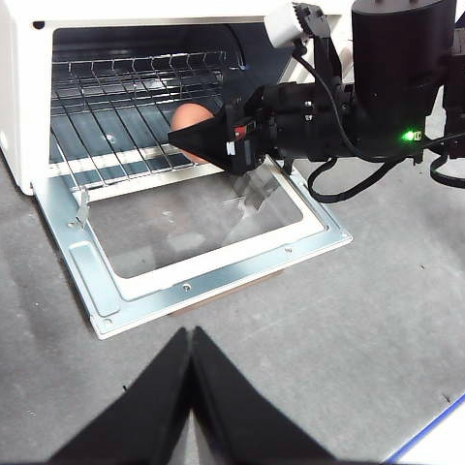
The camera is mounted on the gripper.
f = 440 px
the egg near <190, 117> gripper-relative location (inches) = left 0.1, up 1.0, forward 13.9
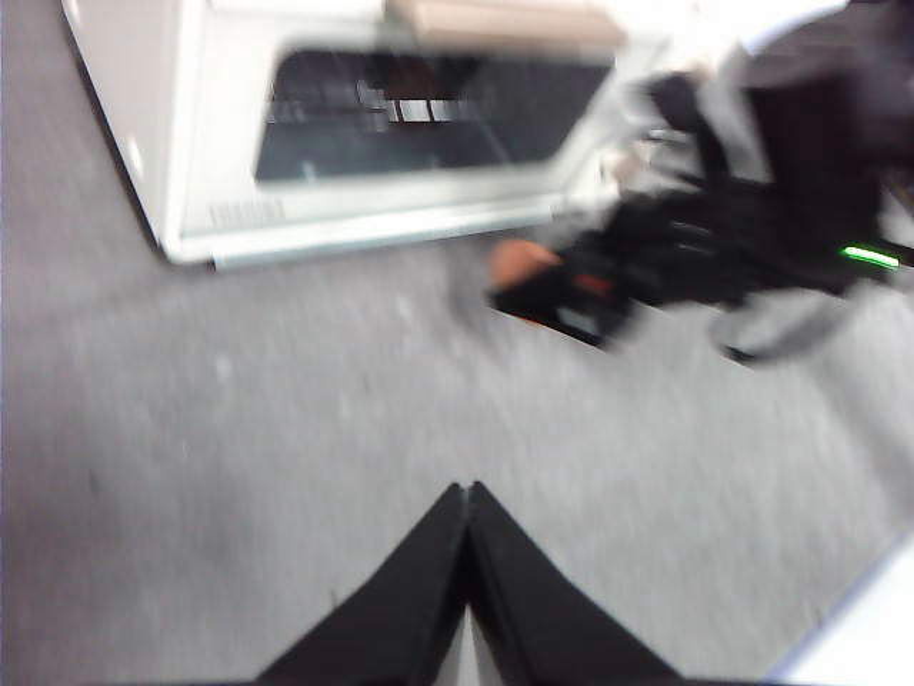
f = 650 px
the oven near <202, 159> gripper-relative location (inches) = left 5.0, up 1.8, forward 8.4
